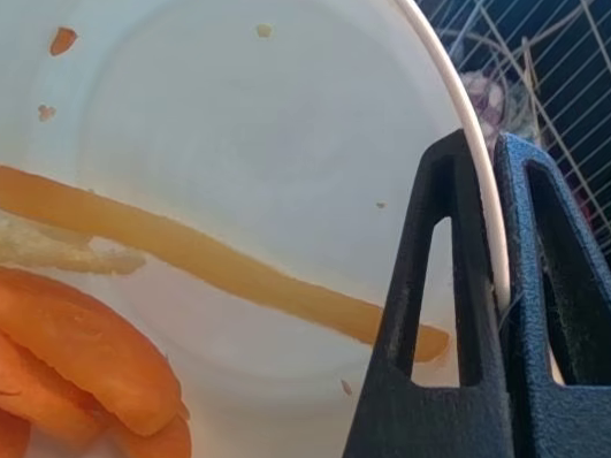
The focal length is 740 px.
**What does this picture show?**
A dark gripper holds the rim of a white dish with a long yellowish strip, some orange pieces and a few small crumbs in it, with what looks like a wire rack in the background.

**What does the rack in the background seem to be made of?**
Thin wire, probably metal.

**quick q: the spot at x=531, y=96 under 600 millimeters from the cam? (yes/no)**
No

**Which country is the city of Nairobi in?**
Nairobi is in Kenya.

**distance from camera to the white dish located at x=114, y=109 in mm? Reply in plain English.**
The depth of the white dish located at x=114, y=109 is 160 millimeters.

